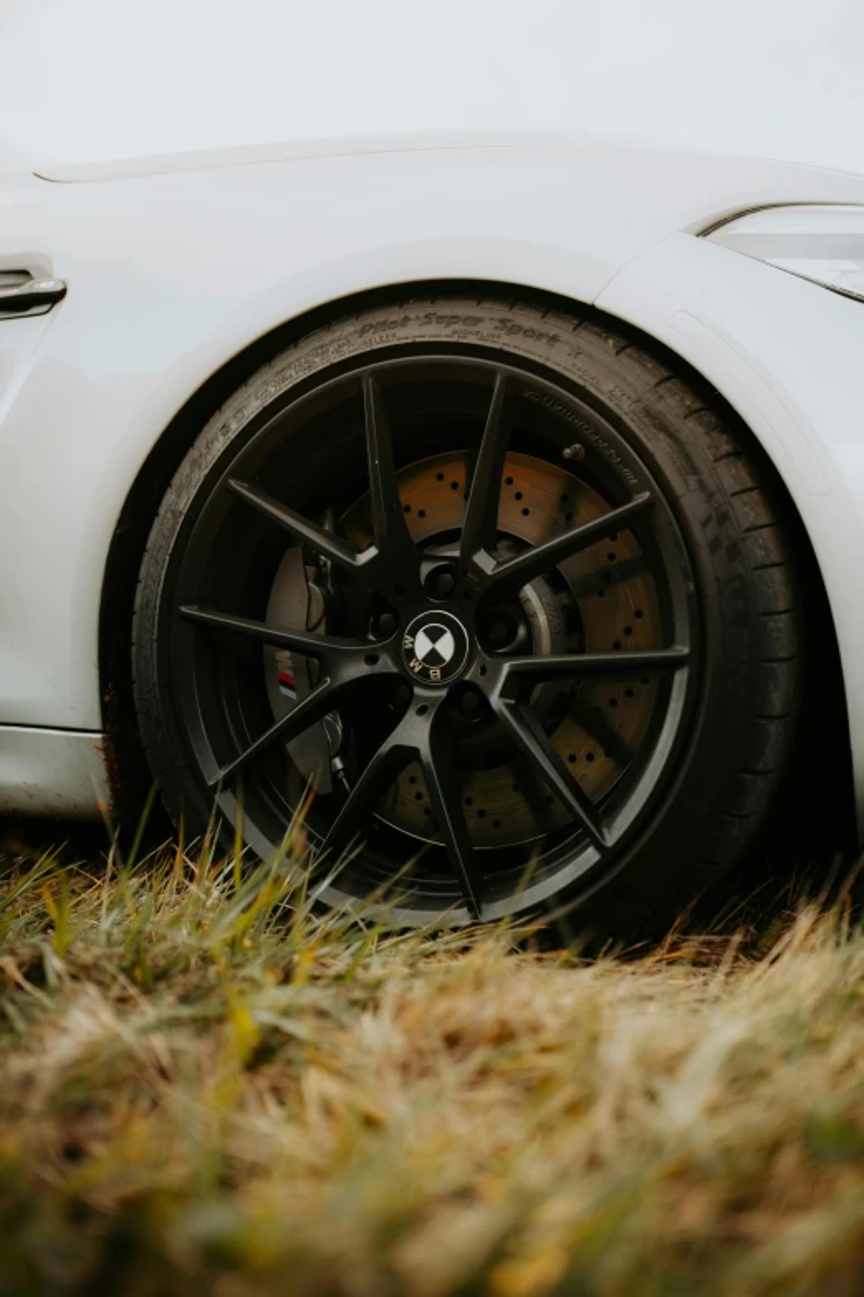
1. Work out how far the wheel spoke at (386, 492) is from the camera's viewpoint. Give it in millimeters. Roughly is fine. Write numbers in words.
One thousand one hundred thirty-four millimetres.
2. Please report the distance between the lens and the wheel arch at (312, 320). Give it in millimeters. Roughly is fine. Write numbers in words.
One thousand one hundred sixty-eight millimetres.
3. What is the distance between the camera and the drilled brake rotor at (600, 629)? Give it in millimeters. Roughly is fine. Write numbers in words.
One thousand one hundred ninety millimetres.
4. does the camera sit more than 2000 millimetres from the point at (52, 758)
No.
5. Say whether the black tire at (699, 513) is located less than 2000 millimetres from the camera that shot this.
Yes.
